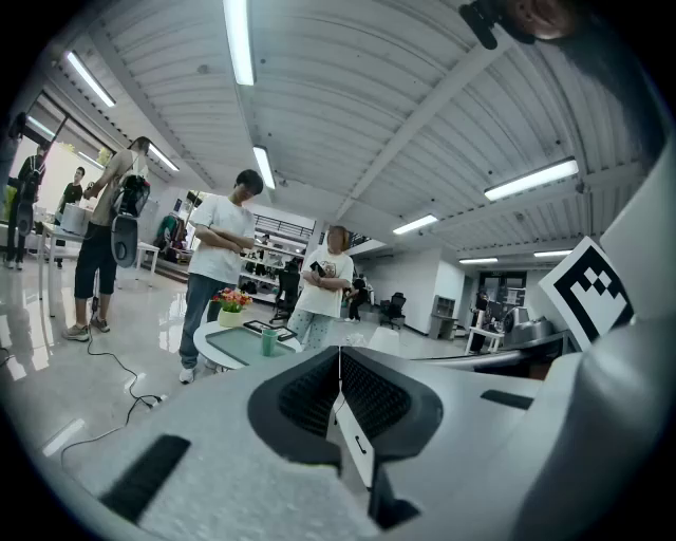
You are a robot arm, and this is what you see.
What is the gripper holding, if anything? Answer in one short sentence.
The gripper does not appear to be holding any object.
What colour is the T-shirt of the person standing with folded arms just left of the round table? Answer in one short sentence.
The T-shirt is white.
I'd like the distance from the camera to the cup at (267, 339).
The camera is 0.54 metres from the cup at (267, 339).
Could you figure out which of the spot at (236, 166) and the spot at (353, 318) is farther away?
The spot at (353, 318) lies farther out.
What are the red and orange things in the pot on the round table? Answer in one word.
Flowers
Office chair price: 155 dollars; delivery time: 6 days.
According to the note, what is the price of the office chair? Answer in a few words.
155 dollars
